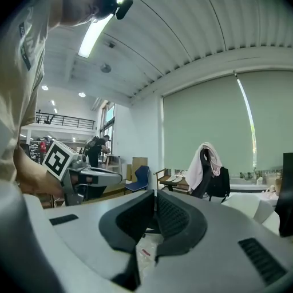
Give the depth of the garment at pixel (204, 161) relative to the camera. Use meters. A rough figure will do.
0.6 meters.
Pixel (91, 155) farther than pixel (118, 72) by, in meters? A rough figure will do.
Approximately 1.0 meters.
Identify whichever of pixel (133, 137) and pixel (222, 118) lies farther from the camera.
Pixel (133, 137) lies farther out.
which of pixel (181, 86) and pixel (226, 109) does the camera see from farther away
It's pixel (181, 86).
